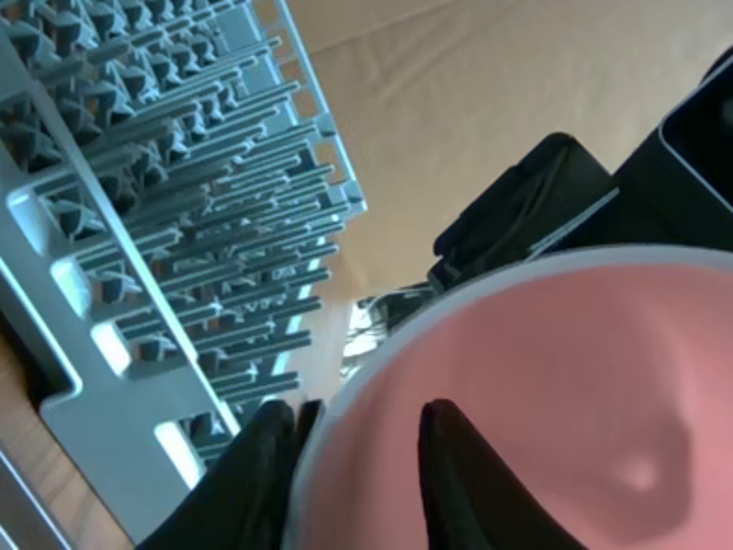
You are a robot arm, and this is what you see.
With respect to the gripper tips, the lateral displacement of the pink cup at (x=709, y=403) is 2.8 in to the right.
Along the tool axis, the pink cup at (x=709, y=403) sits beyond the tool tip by 0.9 in.
